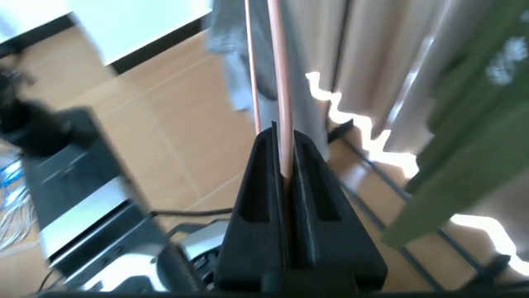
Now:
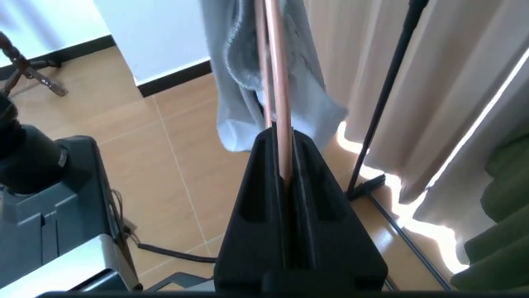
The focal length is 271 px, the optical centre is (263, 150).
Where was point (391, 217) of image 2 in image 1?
[363, 153]
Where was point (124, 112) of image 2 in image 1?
[100, 92]
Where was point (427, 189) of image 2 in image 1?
[391, 123]
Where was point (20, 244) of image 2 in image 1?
[51, 195]
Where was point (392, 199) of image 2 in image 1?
[362, 138]
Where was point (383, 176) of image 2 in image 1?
[352, 119]
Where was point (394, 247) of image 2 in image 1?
[367, 179]
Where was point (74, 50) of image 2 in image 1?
[32, 35]
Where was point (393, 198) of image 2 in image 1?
[364, 136]
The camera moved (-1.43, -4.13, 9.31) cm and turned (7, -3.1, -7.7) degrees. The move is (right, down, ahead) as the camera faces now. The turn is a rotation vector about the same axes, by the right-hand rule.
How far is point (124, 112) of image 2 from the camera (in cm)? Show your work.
Match in image 1: (100, 92)
Lens distortion: small
Without the rotation = (100, 92) rotated by (-7, 3.1, 7.7) degrees = (129, 108)
Parallax in x = 129 - 124 = 5 px, too small to triangulate
Depth ≈ 167.2 cm
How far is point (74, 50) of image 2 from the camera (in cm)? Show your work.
Match in image 1: (32, 35)
Lens distortion: small
Without the rotation = (32, 35) rotated by (-7, 3.1, 7.7) degrees = (80, 50)
Parallax in x = 80 - 74 = 6 px, too small to triangulate
Depth ≈ 204.7 cm
